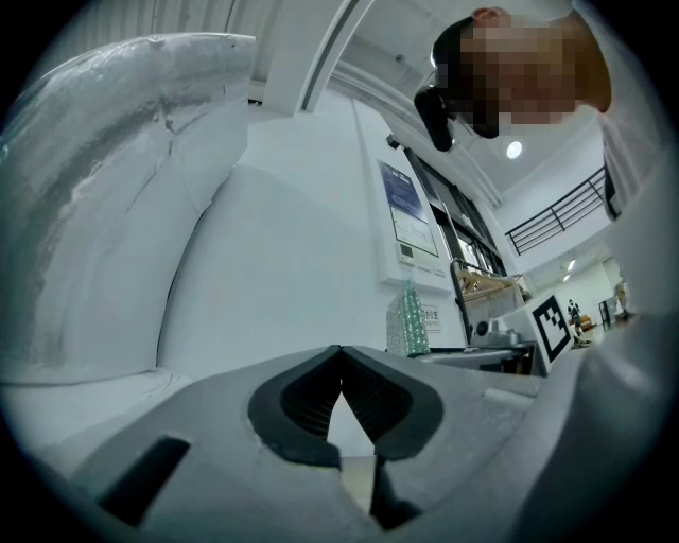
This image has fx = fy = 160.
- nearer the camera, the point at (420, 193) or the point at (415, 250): the point at (415, 250)
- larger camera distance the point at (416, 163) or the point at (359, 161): the point at (416, 163)
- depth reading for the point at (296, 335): 36.9 cm
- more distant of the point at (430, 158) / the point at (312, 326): the point at (430, 158)
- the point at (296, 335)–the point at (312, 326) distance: 4.8 cm
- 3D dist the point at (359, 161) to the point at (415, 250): 65.5 cm
